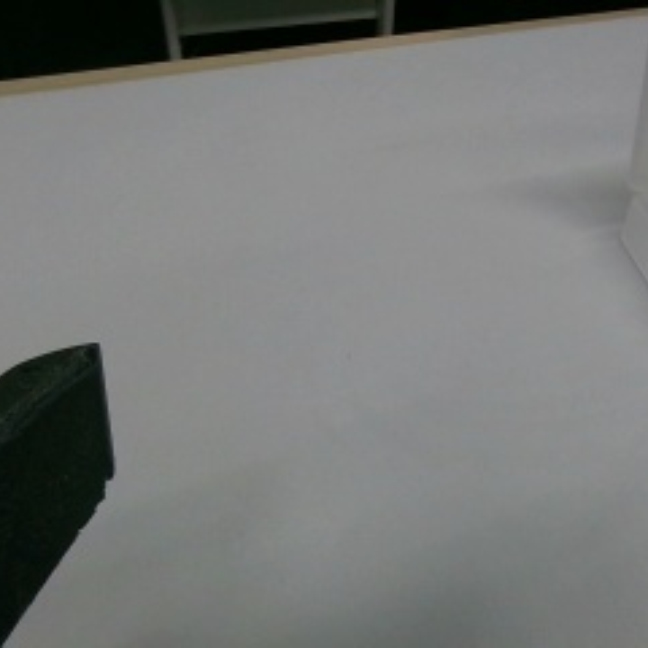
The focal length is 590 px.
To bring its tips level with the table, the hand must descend 2.5 inches.
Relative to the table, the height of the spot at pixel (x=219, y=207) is 0.0 inches.
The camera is 5.8 inches above the table.
